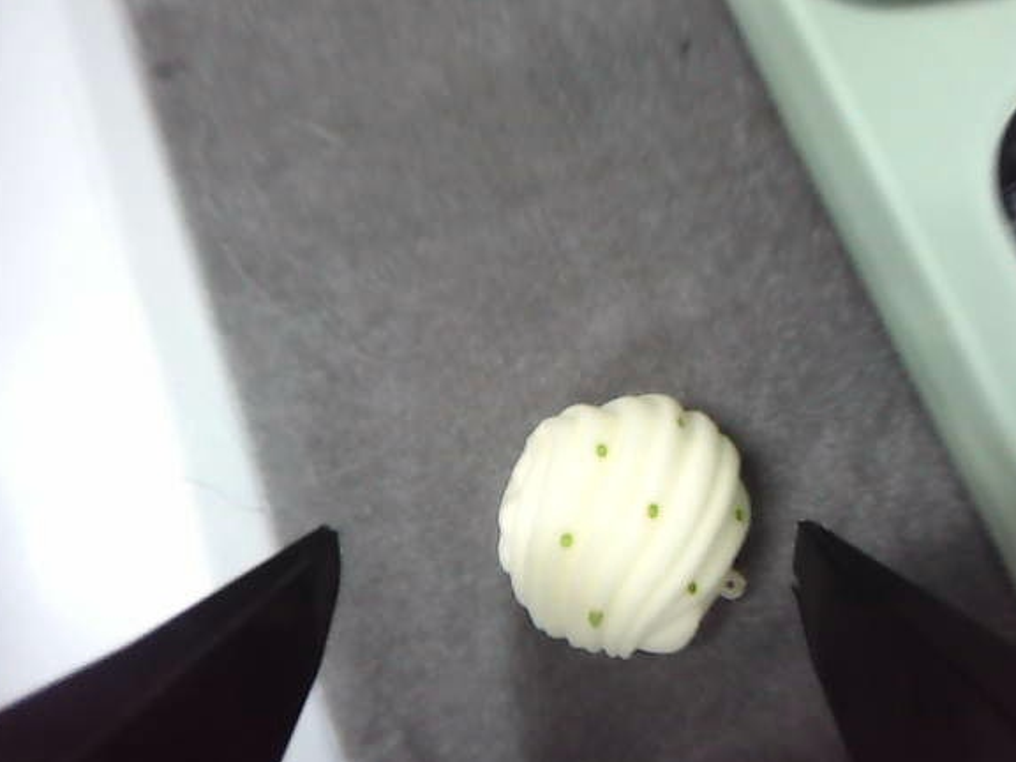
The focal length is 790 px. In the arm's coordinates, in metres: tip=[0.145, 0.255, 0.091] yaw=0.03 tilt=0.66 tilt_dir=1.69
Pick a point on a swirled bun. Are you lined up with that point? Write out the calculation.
Swirled bun: at (627, 524)
Going straight down, the gripper lands at: (581, 560)
Gap right in the picture ≈ 0.009 m
Gap up in the picture ≈ 0.008 m
Picture right, in the arm's axes = (cos(yaw), sin(yaw)) = (cos(0.03), sin(0.03)) = (1.000, 0.030)
Picture up, in the arm's axes = (-sin(yaw), cos(yaw)) = (-0.030, 1.000)
Move = gap right × picture right + gap up × picture up = 0.009 × (1.000, 0.030) + 0.008 × (-0.030, 1.000) = (0.009, 0.008) m
Target = tip + move = (0.145, 0.255) + (0.009, 0.008) = (0.154, 0.263) m
Length of the move = √(0.009² + 0.008²) = 0.012 m
Lined up (within 0.02 m)? 0.012 < 0.02, so yes
